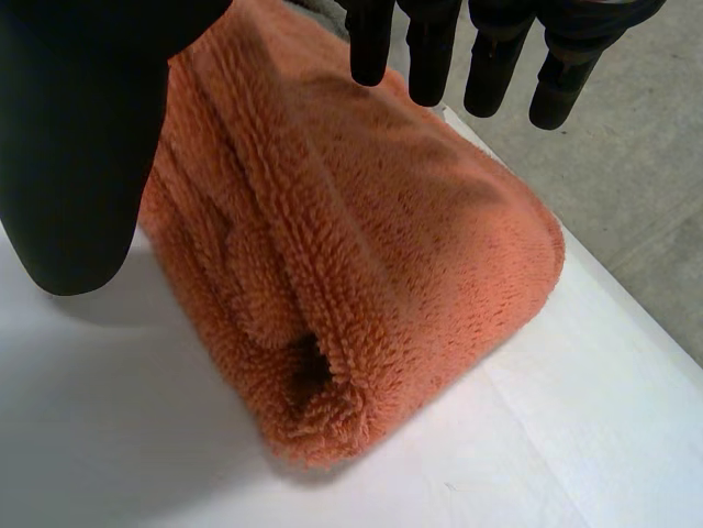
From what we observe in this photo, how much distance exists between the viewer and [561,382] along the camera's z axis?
23.3 centimetres

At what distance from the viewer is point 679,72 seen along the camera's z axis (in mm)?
599

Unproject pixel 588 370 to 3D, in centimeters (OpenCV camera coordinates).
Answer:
(15.1, 6.9, 27.0)

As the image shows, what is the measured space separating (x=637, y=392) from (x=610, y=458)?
4.79 inches

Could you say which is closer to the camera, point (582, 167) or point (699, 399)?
point (699, 399)

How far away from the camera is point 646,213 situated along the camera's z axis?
0.614 metres

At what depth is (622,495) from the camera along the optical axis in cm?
19.0

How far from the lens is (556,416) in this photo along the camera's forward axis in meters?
0.203

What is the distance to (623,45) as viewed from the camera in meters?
0.648

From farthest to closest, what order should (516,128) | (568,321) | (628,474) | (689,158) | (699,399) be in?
(516,128) > (689,158) > (699,399) > (568,321) > (628,474)

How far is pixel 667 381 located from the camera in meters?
0.378

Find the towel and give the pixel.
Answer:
(363,253)

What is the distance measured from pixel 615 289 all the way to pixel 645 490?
40.6 cm

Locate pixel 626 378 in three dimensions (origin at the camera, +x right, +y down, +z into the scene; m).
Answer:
(0.199, 0.085, 0.306)

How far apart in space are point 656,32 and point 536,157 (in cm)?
22.9

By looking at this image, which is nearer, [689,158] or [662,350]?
[662,350]

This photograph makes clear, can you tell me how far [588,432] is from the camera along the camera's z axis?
212mm

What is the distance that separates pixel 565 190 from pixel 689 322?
25.3 cm
